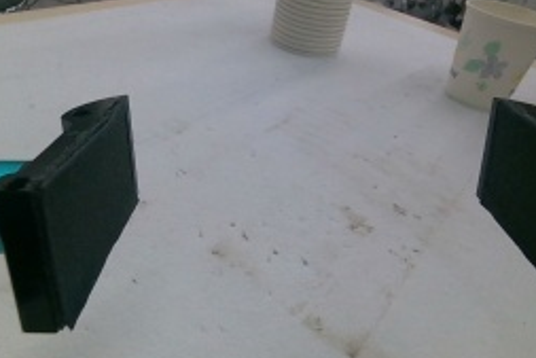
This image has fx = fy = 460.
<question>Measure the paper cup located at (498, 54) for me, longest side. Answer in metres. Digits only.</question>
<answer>0.093</answer>
